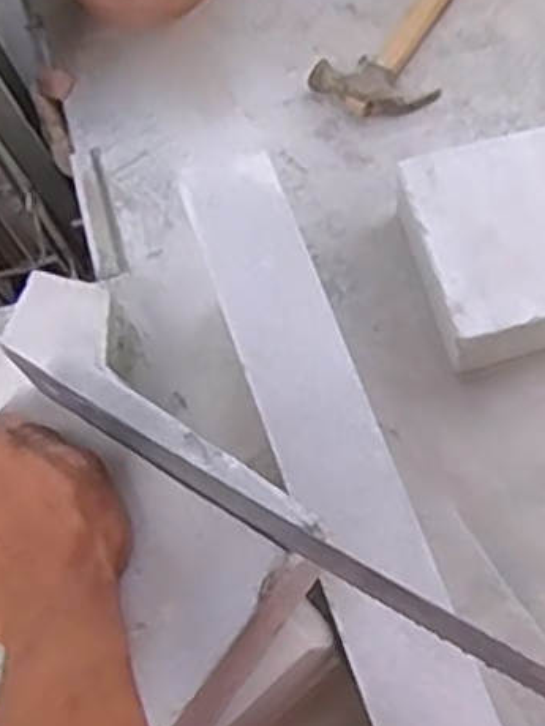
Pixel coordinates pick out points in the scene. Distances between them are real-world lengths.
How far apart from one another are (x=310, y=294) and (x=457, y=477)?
0.746 ft

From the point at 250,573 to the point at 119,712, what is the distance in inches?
5.30

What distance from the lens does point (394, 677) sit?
535mm

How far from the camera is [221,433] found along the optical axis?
0.823 m

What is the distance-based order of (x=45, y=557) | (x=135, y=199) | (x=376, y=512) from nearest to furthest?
(x=45, y=557) → (x=376, y=512) → (x=135, y=199)

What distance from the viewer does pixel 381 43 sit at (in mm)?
1006

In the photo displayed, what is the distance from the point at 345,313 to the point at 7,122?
40.3 cm

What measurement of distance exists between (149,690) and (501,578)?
376mm

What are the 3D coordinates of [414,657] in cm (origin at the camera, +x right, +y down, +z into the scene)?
(8.7, 18.4, 53.8)

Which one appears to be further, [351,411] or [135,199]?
[135,199]

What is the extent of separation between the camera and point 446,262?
798 millimetres

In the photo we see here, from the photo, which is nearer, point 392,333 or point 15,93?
point 392,333

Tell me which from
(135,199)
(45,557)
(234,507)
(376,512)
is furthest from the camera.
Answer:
(135,199)

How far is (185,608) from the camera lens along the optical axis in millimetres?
473

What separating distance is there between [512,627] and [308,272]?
32.7 cm

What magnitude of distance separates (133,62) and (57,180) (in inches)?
6.45

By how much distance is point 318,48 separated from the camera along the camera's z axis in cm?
101.8

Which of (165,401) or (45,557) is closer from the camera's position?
(45,557)

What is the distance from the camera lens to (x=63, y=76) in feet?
3.349

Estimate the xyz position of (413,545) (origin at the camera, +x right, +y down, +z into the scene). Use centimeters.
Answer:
(9.2, 12.0, 57.9)

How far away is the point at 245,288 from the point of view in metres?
0.679

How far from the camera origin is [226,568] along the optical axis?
0.480 metres

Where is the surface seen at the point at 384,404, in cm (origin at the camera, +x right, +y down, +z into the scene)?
(10.2, 3.9, 81.9)
